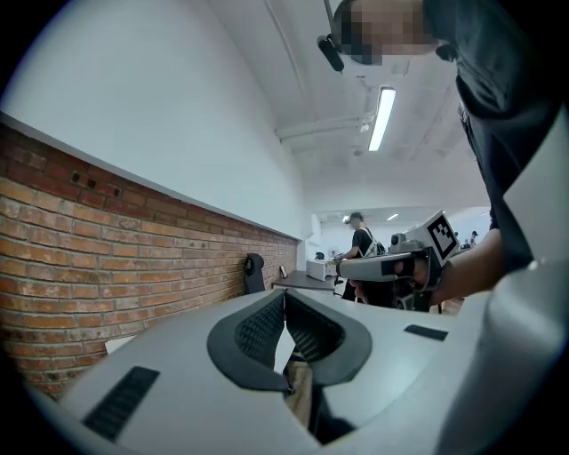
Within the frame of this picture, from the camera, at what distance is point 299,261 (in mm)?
3023

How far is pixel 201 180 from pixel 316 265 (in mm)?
1896

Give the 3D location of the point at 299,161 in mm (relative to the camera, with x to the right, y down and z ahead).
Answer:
(370, -1490, 2922)

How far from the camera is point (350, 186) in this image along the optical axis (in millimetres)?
3012

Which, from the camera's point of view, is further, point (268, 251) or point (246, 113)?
point (268, 251)

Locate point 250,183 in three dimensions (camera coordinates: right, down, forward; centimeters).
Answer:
(-28.0, -36.1, 110.3)

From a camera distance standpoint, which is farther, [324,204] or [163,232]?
[324,204]

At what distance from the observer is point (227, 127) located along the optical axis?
79.8cm

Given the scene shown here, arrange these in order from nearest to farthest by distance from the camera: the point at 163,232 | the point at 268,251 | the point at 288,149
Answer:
1. the point at 163,232
2. the point at 268,251
3. the point at 288,149

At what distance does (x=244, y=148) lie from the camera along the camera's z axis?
3.350 ft

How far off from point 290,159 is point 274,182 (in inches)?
42.38

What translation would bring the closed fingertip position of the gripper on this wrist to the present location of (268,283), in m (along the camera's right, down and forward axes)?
(-0.201, 0.695, 1.529)

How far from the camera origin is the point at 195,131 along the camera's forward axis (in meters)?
0.561

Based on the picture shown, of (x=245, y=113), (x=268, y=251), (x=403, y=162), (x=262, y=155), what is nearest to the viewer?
(x=245, y=113)

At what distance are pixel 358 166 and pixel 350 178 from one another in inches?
15.37

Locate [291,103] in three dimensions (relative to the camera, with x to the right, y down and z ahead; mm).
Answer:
(118, -1785, 1563)

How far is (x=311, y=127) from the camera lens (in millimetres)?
1560

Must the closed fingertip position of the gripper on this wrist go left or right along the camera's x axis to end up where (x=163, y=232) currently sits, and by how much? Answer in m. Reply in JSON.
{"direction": "left", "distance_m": 0.618}

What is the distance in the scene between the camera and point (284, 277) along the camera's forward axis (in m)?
2.004

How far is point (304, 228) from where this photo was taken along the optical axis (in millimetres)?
3177

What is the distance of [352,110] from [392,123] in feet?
2.847

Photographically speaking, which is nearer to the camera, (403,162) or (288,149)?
(288,149)

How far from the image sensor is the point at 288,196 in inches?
84.55

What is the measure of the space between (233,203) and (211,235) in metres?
0.271

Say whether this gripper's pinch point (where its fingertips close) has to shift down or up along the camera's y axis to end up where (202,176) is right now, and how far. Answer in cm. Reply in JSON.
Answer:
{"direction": "up", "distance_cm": 32.1}

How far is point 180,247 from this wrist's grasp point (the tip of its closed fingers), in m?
0.791

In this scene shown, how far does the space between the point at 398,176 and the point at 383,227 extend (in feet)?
7.060
